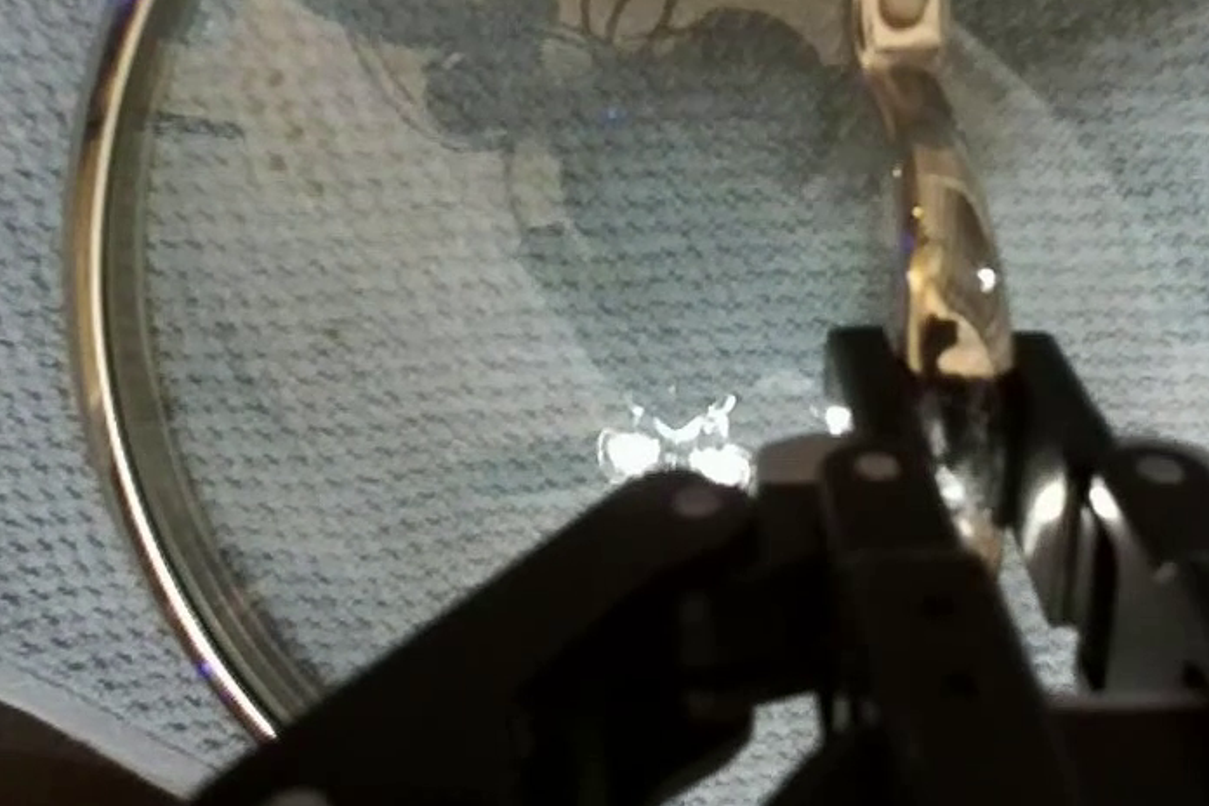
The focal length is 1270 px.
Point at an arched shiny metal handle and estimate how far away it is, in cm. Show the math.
Pixel: (951, 296)
Endpoints: (899, 268), (995, 255)
Size in pixels = √((995 − 899)² + (268 − 255)²) = 97 px
True size ≈ 1.2 cm
Depth = focal length × true size / size in pixels = 1270 × 1.2 / 97 = 15.7 cm
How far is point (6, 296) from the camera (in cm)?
21.0
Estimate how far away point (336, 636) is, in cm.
23.6
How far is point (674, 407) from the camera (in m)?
0.233
